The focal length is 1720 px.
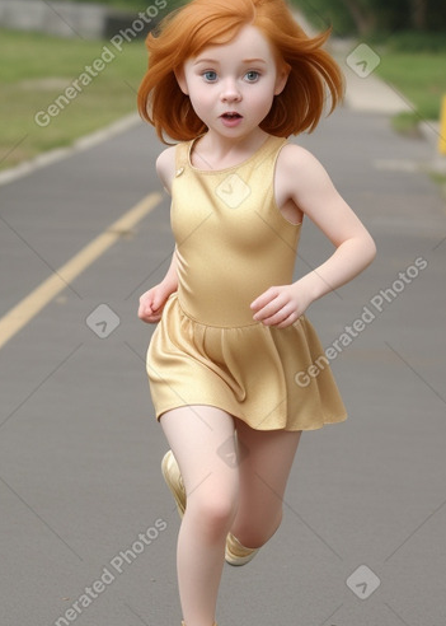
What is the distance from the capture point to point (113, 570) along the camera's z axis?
18.0 ft

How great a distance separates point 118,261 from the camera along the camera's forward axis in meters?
13.0

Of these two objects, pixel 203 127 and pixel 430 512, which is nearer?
pixel 203 127

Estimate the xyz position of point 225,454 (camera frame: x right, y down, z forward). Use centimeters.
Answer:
(1, 35, 422)

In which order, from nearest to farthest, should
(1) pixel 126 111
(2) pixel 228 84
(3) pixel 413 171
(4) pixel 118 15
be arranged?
(2) pixel 228 84, (3) pixel 413 171, (1) pixel 126 111, (4) pixel 118 15

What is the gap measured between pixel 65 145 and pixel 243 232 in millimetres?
20390

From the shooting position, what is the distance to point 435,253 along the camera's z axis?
47.7ft

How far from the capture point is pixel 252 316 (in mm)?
4339

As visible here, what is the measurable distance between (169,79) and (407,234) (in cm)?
1136

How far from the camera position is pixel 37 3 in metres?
78.2

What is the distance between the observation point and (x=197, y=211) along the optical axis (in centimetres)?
433

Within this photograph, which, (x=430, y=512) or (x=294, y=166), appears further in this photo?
(x=430, y=512)

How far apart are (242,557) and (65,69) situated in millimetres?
44506

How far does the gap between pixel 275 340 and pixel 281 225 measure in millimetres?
291

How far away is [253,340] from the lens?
433 centimetres

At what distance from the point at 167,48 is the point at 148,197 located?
13793 millimetres

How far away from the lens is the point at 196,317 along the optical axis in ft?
14.4

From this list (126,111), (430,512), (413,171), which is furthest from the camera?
(126,111)

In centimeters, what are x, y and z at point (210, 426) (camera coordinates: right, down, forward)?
(-3, 28, 421)

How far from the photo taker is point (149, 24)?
70.0 m

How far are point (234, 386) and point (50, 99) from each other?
105 ft

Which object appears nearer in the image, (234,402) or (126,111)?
(234,402)

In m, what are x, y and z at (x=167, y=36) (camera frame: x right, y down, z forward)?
(-0.14, -0.70, 4.36)
